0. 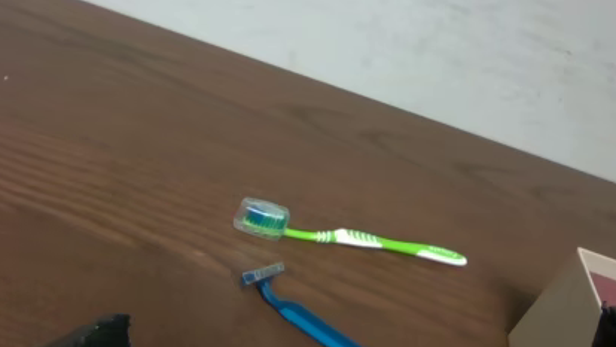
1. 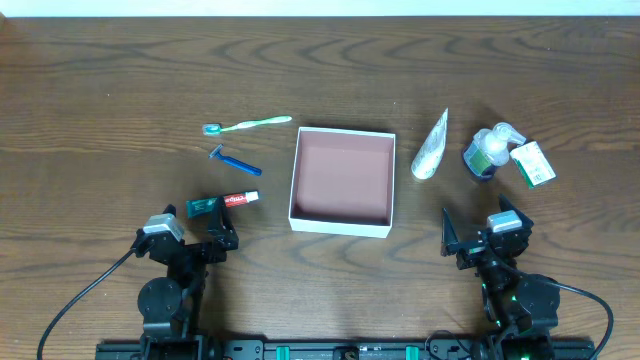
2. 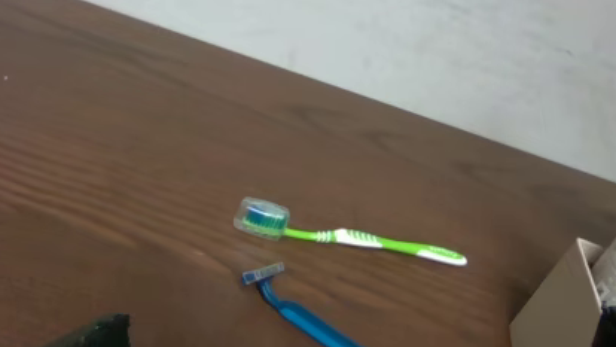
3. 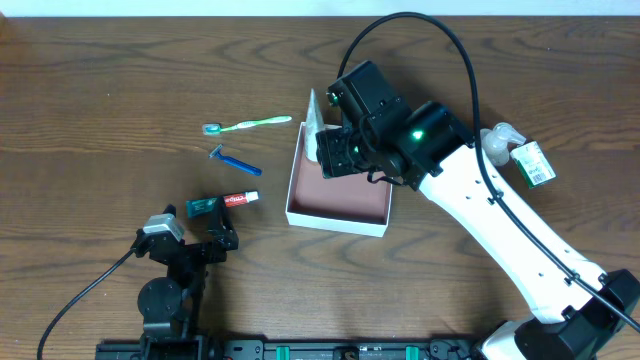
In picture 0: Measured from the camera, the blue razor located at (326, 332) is twenty-nine centimetres away.
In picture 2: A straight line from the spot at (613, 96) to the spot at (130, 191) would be fifty-six centimetres long.
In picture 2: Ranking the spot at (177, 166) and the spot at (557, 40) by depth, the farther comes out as the spot at (557, 40).
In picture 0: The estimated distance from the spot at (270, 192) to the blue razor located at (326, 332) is fourteen centimetres.
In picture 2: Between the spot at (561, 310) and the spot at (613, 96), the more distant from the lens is the spot at (613, 96).
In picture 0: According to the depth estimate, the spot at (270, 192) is forty centimetres from the camera.
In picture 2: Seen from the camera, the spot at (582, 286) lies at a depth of twenty-seven centimetres.
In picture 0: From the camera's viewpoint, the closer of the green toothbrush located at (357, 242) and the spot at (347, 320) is the spot at (347, 320).
